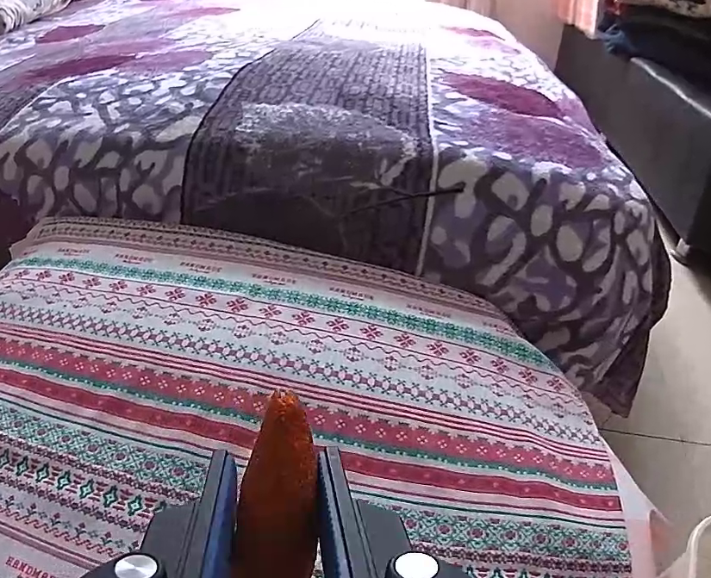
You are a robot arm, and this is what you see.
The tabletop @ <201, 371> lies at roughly 37.5cm from the camera.
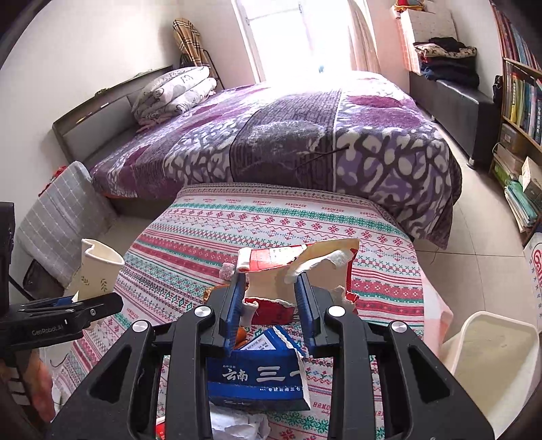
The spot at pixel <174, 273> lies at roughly 34.5cm from the camera.
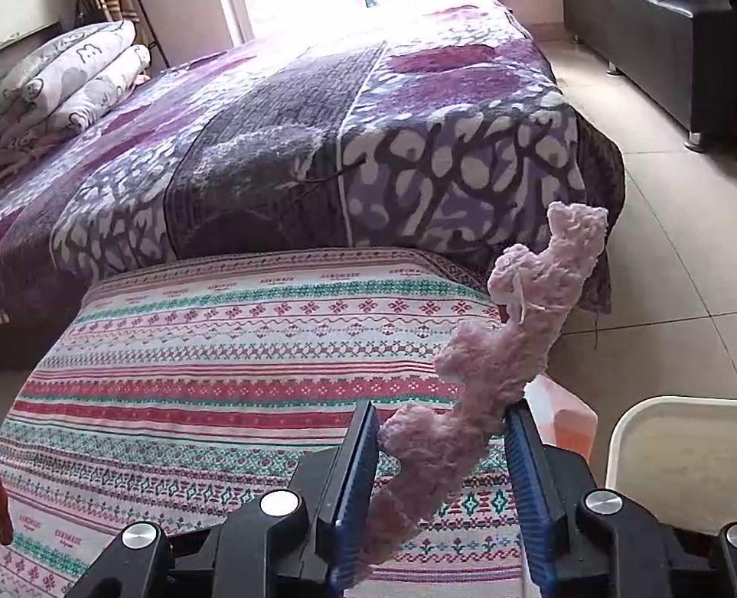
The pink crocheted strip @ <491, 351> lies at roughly 11.5cm from the camera.
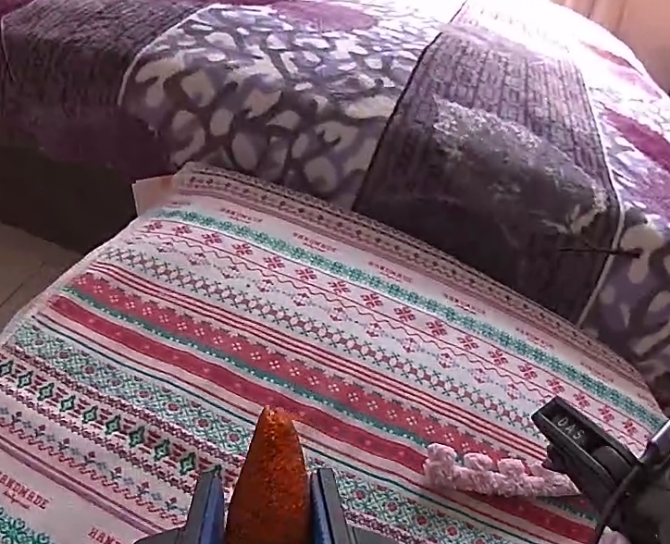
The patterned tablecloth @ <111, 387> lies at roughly 35.0cm from the camera.
